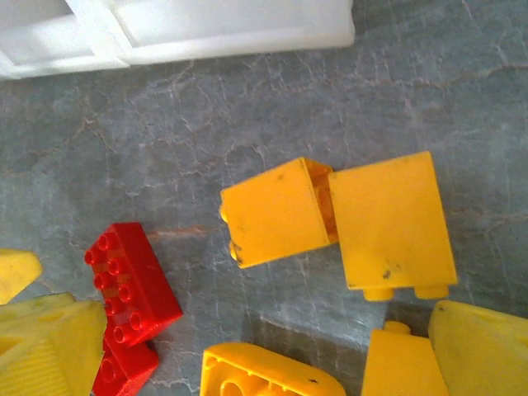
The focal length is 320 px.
(1) Suppose a camera move to centre the yellow lego at pixel (x=388, y=205) is too large. Which side of centre will the yellow lego at pixel (x=388, y=205) end up on, right or left?
Solution: left
(2) To tow the red lego at pixel (x=140, y=300) further from the centre of the photo, which side of it should the rope be tied to, left or right?
Solution: left
(3) If the gripper traveled in a straight line from the camera to each object, which trip would be longer, the red lego at pixel (x=140, y=300) or the yellow lego at pixel (x=388, y=205)?
Solution: the red lego
